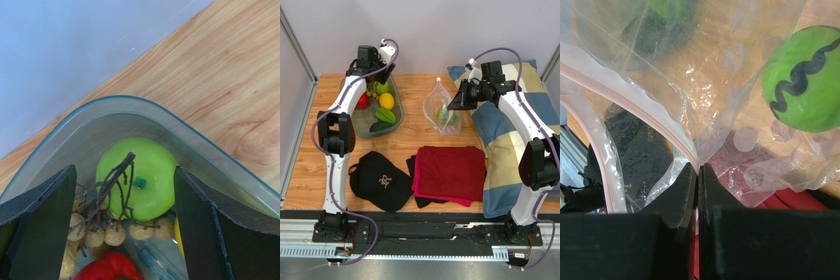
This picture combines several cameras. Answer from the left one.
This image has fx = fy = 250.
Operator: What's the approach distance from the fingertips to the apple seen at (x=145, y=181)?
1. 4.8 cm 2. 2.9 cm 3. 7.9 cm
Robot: 2.
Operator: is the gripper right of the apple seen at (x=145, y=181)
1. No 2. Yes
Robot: 1.
